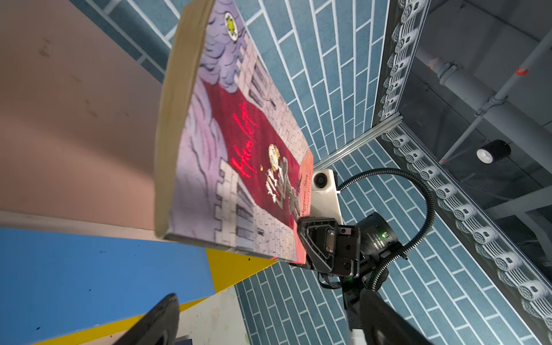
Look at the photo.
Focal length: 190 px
### In the image seen by the wrist camera, must the arm shift upward or downward to aim at the topmost book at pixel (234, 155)?
Up

### For the topmost book, what's the left/right correction for the gripper in inches?
Left 0.8in

### What's the remaining forward stroke to the topmost book in inches?
1.5in

